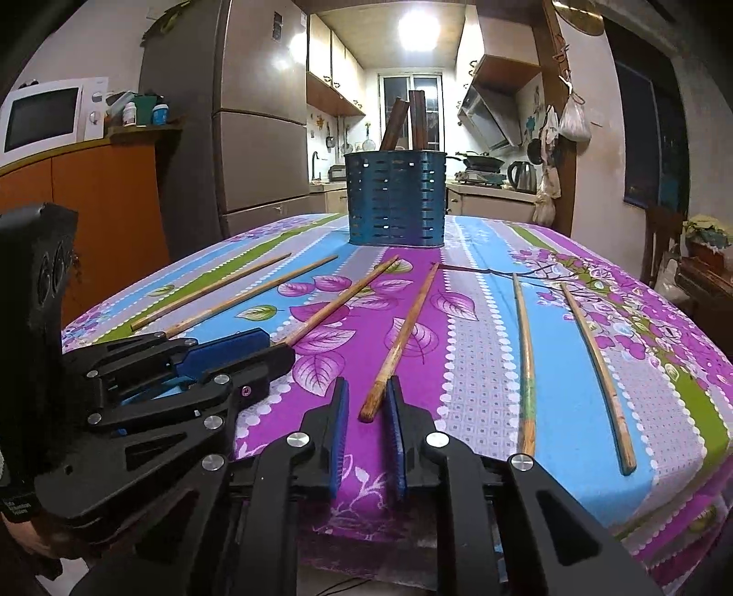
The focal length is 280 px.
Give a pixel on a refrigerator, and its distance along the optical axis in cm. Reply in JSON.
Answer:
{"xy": [261, 115], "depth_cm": 78.0}

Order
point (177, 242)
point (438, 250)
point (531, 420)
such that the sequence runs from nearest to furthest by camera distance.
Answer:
point (531, 420) < point (438, 250) < point (177, 242)

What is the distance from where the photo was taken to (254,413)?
12.0 cm

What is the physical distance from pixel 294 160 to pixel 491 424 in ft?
4.016

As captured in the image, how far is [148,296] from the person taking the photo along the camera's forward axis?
27.5 cm

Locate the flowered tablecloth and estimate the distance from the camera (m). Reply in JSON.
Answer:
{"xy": [481, 404], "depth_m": 0.122}

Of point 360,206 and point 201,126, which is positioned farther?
point 201,126

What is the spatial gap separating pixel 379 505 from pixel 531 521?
54 mm

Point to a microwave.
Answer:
[46,115]

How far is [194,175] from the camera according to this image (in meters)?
0.737

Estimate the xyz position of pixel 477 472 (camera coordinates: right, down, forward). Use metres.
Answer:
(0.030, 0.042, 0.061)

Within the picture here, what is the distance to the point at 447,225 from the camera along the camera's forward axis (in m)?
0.528

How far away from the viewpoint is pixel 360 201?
0.388 meters

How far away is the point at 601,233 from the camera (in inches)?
41.18

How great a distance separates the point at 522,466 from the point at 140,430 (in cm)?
12.6

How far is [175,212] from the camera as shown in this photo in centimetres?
82.3

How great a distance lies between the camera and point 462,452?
7.0 centimetres

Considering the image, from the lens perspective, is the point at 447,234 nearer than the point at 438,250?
No

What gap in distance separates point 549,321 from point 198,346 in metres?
0.239

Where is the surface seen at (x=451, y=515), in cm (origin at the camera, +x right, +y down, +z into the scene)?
(1.9, 4.4, 4.8)
